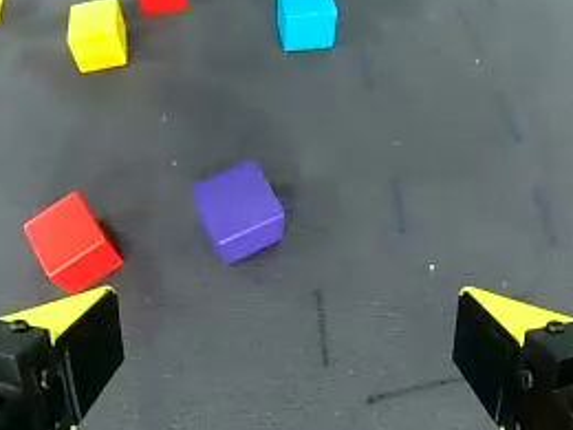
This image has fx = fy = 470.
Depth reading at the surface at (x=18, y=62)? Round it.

26 cm

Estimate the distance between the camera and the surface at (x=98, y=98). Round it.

25 cm

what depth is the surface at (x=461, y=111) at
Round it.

25 cm

